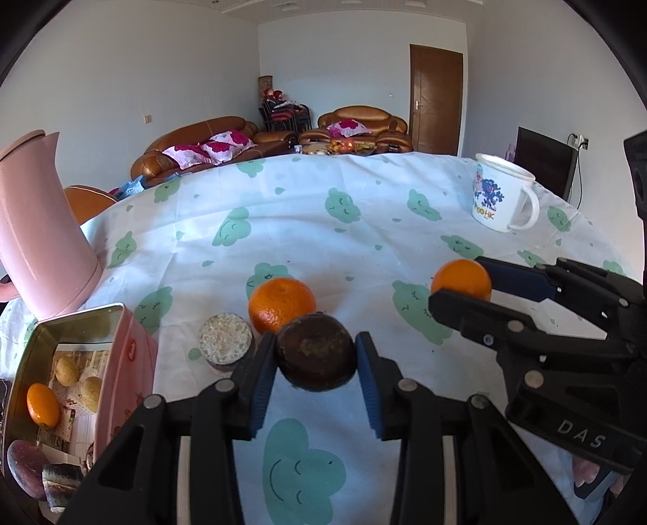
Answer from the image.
[request] Would cropping away the left half of the photo leave the white printed mug in it?
A: yes B: no
[reply] A
[request] Reading the image line by line, starting at the top like a page of text, which of the loose mandarin @ <282, 304> or the white printed mug comes later?
A: the white printed mug B: the loose mandarin
[reply] B
[request] If the white printed mug and the round crumbly cake swapped places, would the white printed mug end up closer to the camera than it is now?
A: no B: yes
[reply] B
[request] Tracing a straight line with your finger from the loose mandarin @ <282, 304> toward the white printed mug, do you move right or left?
A: left B: right
[reply] B
[request] If only the right half of the picture were kept, would the round crumbly cake be cropped out?
A: yes B: no
[reply] A
